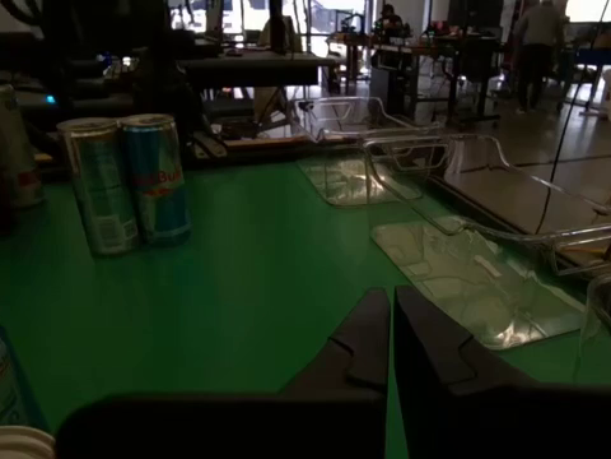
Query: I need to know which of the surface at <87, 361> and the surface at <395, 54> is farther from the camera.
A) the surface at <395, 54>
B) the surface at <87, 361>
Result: A
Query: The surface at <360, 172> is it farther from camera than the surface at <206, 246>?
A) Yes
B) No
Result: A
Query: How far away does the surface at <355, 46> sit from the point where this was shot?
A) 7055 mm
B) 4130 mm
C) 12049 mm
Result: B
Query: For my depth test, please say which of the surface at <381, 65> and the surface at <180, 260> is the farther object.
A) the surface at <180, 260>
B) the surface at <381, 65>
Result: B
